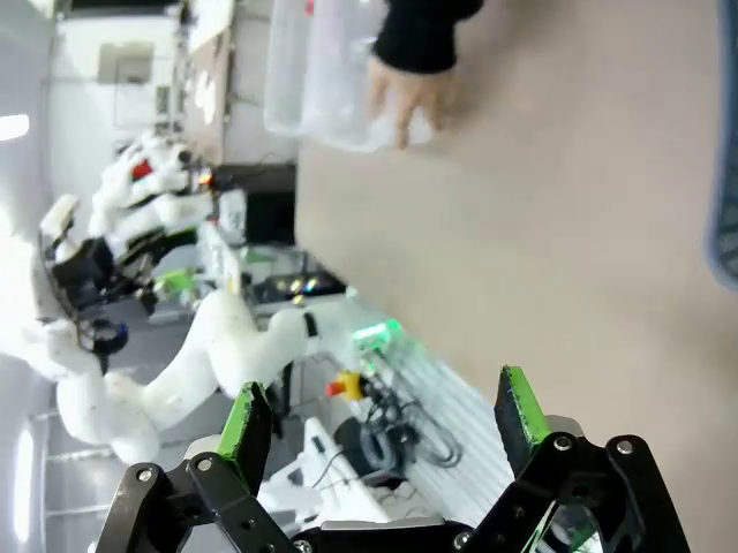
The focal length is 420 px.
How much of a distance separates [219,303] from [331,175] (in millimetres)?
362

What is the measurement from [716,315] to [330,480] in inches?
41.06

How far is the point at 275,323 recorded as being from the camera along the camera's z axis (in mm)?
868

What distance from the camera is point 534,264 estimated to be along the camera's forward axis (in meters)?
0.43

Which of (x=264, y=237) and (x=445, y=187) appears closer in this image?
(x=445, y=187)

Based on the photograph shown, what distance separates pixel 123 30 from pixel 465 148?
4041 mm

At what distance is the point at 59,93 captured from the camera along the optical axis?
282.6 centimetres

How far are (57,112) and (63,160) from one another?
18.97 inches

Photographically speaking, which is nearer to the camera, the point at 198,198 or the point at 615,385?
the point at 615,385

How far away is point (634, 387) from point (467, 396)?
44.2 cm

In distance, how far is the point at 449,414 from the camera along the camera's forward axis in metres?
0.80

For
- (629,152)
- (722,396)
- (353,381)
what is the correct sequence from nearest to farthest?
(722,396)
(629,152)
(353,381)

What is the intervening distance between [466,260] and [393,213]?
168 millimetres

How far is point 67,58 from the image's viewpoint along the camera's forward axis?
8.948 ft

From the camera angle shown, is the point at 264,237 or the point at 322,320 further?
the point at 264,237

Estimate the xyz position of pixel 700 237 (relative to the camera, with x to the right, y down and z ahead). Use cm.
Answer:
(27.0, -3.9, 26.4)

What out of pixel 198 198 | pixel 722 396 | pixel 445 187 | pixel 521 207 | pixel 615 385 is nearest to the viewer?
pixel 722 396

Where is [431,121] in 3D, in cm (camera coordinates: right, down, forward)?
(7.4, -19.5, 47.0)

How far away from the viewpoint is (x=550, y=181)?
39.2 centimetres

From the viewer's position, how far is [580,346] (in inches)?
15.15

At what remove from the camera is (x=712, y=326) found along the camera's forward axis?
26.2 centimetres

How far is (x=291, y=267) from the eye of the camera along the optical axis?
2.99 metres

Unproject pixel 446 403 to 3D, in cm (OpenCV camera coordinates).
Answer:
(15.4, 23.7, 80.5)
